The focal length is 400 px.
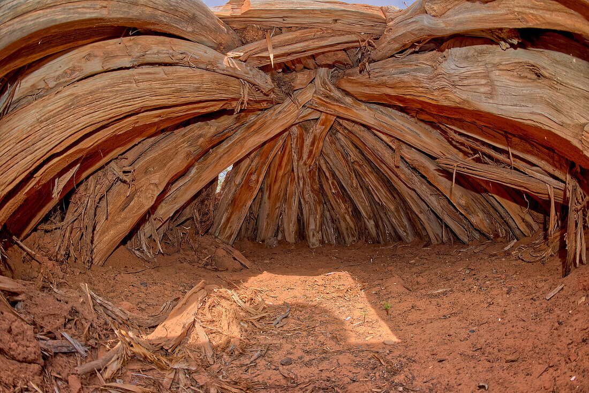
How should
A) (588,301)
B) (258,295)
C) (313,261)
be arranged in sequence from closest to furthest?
(588,301), (258,295), (313,261)

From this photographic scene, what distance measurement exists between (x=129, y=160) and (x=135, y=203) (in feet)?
1.35

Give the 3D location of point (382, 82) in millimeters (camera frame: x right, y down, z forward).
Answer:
(767, -996, 3473)

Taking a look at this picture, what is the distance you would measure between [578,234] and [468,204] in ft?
5.28

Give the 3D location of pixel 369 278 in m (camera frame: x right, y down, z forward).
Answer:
(0.82, 0.90, 4.36)

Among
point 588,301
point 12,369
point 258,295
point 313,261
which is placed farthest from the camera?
point 313,261

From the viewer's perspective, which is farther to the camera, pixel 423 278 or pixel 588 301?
pixel 423 278

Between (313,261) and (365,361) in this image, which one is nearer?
(365,361)

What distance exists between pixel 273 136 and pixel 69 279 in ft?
8.66

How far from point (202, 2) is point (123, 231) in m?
2.18

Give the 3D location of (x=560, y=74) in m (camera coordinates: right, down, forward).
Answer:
(1.59, -0.73, 2.38)

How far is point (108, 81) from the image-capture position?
111 inches

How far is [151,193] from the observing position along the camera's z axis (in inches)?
153

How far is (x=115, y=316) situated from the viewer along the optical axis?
2.75 metres

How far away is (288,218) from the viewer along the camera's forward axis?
6.30m

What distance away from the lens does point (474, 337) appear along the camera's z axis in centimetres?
269

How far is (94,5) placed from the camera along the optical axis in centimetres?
243

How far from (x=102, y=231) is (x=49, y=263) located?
63cm

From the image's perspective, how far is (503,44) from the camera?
8.45ft

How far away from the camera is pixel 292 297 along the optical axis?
3965mm

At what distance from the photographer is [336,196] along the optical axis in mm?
6043

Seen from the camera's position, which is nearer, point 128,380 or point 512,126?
point 128,380

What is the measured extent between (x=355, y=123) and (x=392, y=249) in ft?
6.50
